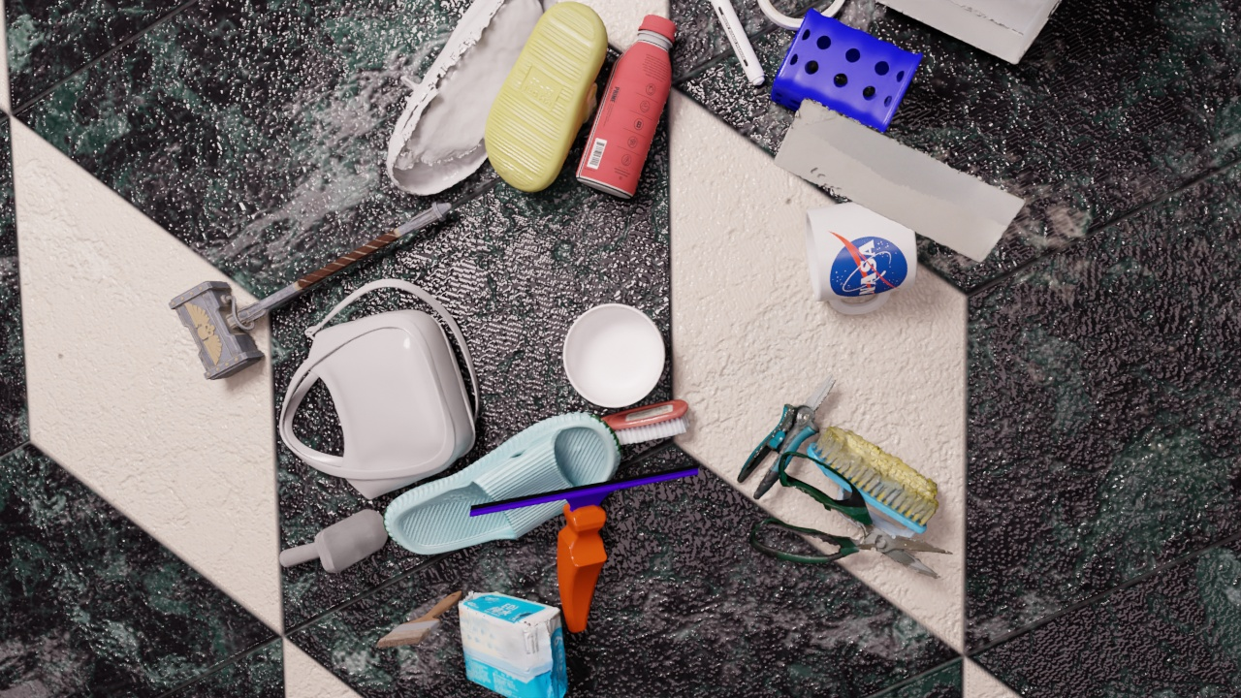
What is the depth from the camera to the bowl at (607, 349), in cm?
91.8
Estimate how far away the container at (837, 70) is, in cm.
85.9
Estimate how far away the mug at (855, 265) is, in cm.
87.3
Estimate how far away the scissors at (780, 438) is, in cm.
91.5
